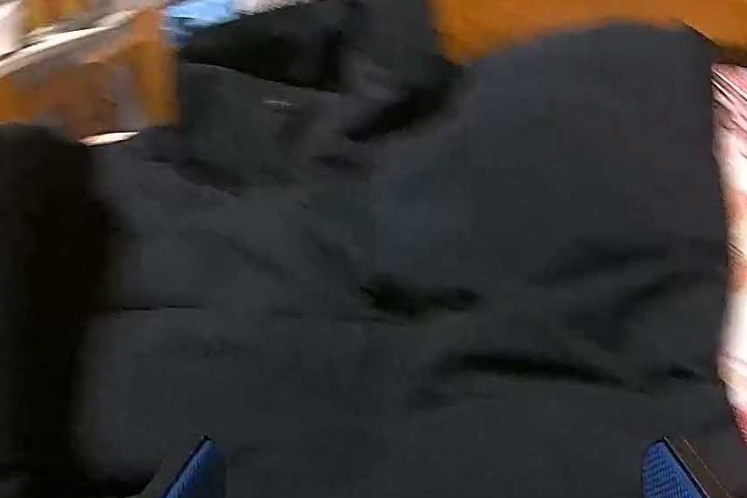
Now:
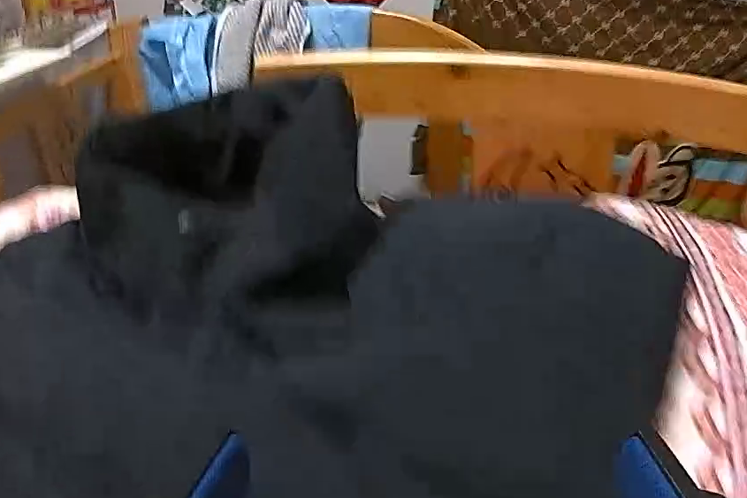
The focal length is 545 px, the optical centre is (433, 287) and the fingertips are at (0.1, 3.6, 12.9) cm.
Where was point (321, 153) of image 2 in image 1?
[405, 26]
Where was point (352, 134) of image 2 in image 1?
[427, 14]
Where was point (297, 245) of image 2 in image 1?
[385, 101]
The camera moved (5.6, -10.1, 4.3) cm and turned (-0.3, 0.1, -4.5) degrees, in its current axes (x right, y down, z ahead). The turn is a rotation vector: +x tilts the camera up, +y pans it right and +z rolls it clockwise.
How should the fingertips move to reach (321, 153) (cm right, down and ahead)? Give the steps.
Match in image 1: (405, 26)
Lens distortion: too large to triangulate
Depth ≈ 27.3 cm
Right of the camera ≈ -5.8 cm
Down from the camera ≈ -7.0 cm
Offset = (right, down, depth) - fingertips = (-5.8, -7.0, 27.3) - (0.1, 3.6, 12.9) = (-5.9, -10.6, 14.4) cm
Is that point where the fingertips would close? no
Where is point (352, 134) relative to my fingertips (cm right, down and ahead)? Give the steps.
Match in image 1: (427, 14)
Lens distortion: too large to triangulate
Depth ≈ 28.1 cm
Right of the camera ≈ -4.3 cm
Down from the camera ≈ -8.2 cm
Offset = (right, down, depth) - fingertips = (-4.3, -8.2, 28.1) - (0.1, 3.6, 12.9) = (-4.4, -11.8, 15.2) cm
Is that point where the fingertips would close? no
